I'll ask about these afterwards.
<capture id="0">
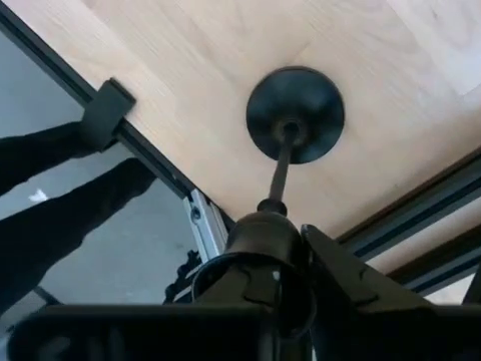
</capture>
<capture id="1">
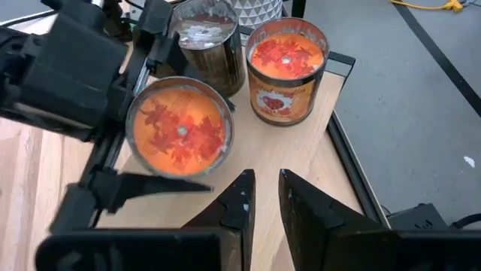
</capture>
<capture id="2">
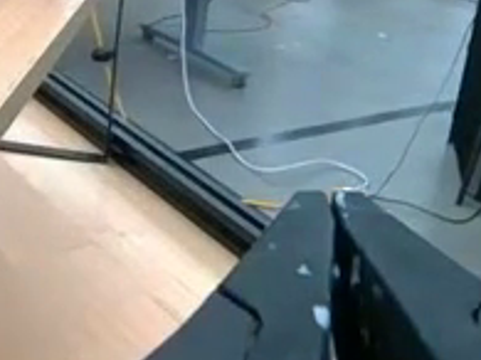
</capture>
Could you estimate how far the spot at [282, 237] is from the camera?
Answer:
89 millimetres from the camera.
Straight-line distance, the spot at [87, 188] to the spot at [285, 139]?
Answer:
About 2384 millimetres, straight-line.
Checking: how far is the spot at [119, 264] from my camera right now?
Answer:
It's roughly 433 millimetres from the lens.
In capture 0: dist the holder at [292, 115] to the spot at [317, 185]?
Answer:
I'd say 62 millimetres.
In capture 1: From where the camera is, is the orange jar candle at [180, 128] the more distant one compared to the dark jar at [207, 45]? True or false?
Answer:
false
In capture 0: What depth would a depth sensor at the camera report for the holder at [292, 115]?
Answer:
215 millimetres or so.
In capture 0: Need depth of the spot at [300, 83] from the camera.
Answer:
Maybe 206 millimetres.
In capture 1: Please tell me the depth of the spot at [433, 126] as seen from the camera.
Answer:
Looks like 1327 millimetres.
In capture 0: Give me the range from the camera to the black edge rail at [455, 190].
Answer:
Approximately 208 millimetres.
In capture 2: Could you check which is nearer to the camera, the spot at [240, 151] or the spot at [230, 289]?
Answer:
That's the spot at [230, 289].
